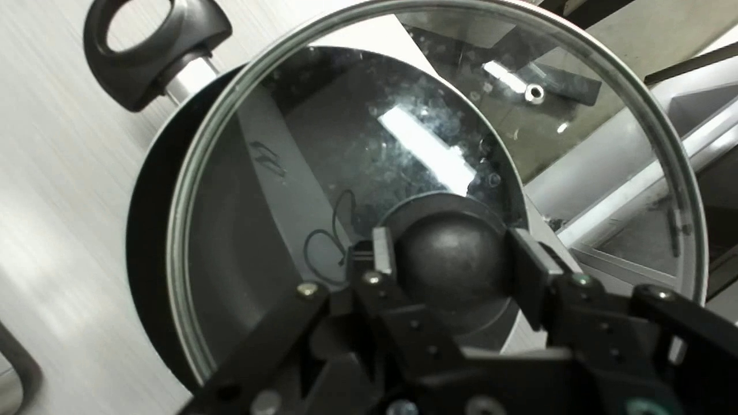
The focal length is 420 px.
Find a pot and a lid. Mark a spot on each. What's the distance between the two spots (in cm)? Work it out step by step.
Pot: pixel (151, 230), depth ≈ 26.3 cm
Lid: pixel (427, 150), depth ≈ 20.6 cm
Offset in the image plane ≈ 16.9 cm
Depth offset = 26.3 - 20.6 = 5.7 cm
Distance = √(offset in the image plane² + depth offset²) = √(16.9² + 5.7²) = 17.8 cm
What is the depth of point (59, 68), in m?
0.340
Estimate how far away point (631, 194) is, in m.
0.791
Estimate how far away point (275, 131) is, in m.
0.208
